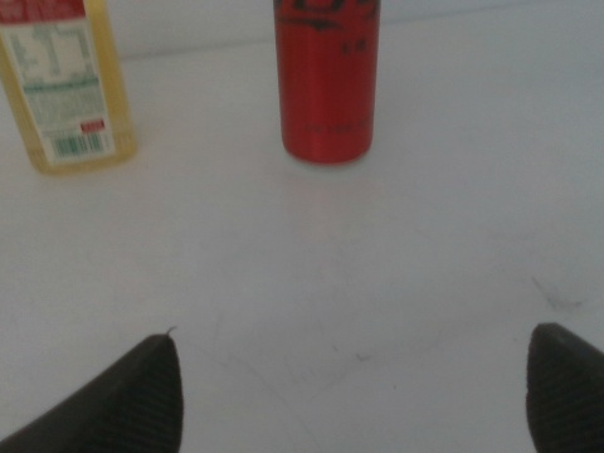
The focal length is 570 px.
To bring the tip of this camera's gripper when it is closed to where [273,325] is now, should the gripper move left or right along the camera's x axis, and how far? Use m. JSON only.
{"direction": "left", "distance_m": 0.023}

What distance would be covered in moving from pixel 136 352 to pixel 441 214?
23.2 centimetres

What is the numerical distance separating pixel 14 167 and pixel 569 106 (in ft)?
1.254

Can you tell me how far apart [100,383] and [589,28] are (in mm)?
597

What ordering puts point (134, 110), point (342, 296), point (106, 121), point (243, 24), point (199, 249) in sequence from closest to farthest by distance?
point (342, 296)
point (199, 249)
point (106, 121)
point (134, 110)
point (243, 24)

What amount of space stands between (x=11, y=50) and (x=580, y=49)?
0.456m

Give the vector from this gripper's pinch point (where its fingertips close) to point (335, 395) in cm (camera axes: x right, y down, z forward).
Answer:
(0.2, 3.4, 9.9)

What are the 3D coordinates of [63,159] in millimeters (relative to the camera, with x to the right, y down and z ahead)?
(-135, -38, 334)

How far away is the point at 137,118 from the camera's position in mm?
400

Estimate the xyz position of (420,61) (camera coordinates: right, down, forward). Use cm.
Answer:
(10.4, -14.5, 49.4)

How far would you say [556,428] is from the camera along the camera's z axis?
0.102 meters

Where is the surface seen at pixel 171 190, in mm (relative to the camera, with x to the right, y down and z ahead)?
(-74, -20, 330)

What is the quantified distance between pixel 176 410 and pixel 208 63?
406 millimetres

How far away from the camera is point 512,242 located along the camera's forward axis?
291 mm

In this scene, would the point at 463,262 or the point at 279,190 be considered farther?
the point at 279,190

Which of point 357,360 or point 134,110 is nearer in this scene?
point 357,360

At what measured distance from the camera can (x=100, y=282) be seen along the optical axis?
0.885 feet

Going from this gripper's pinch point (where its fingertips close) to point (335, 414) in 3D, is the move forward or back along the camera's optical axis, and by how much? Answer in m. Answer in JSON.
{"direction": "forward", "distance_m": 0.092}

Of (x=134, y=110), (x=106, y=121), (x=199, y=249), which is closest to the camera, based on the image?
(x=199, y=249)

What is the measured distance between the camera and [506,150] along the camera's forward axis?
1.220ft

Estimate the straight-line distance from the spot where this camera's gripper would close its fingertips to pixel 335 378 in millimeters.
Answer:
109

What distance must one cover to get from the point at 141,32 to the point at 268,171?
0.231m

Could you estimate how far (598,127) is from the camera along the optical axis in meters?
0.392

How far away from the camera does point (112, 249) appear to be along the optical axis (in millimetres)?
288

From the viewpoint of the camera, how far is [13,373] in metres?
0.230

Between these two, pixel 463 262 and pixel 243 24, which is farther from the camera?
pixel 243 24

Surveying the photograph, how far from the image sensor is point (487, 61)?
49.4cm
